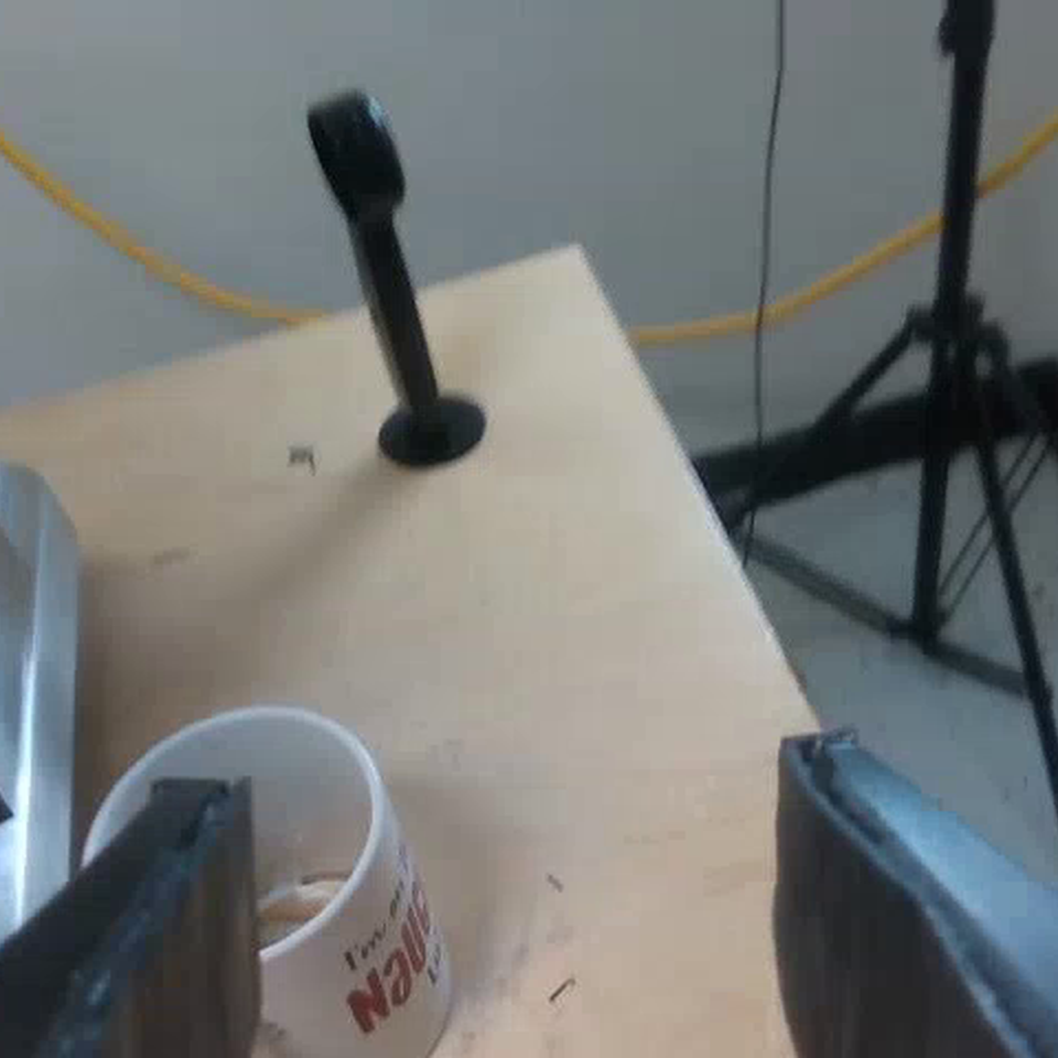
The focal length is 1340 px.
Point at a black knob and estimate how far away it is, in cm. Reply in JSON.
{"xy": [391, 287], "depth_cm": 54.1}
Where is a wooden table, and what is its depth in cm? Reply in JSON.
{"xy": [530, 596], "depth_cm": 52.4}
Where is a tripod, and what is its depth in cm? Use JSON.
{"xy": [959, 419], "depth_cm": 120.5}
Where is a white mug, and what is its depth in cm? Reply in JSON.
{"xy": [336, 911], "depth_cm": 33.3}
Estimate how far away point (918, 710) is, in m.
1.353
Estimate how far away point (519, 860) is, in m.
0.443
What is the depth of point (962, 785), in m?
1.287
